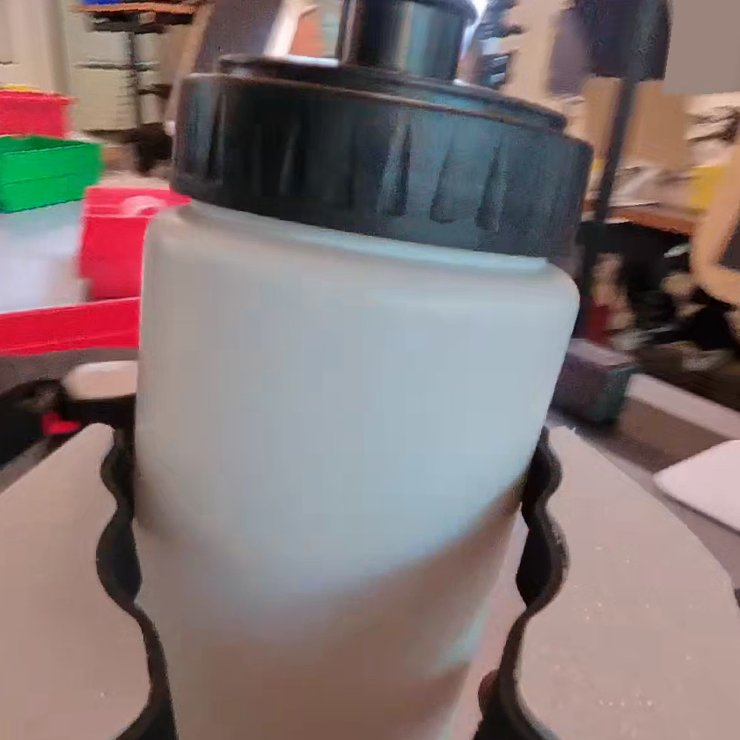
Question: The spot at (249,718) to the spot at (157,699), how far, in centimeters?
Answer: 5.1

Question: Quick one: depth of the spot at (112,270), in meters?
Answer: 0.888

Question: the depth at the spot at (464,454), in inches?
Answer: 4.1

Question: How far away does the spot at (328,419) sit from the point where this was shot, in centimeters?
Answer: 9.6

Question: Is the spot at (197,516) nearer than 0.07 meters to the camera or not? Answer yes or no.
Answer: no

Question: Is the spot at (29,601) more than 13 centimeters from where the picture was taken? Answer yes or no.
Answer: no

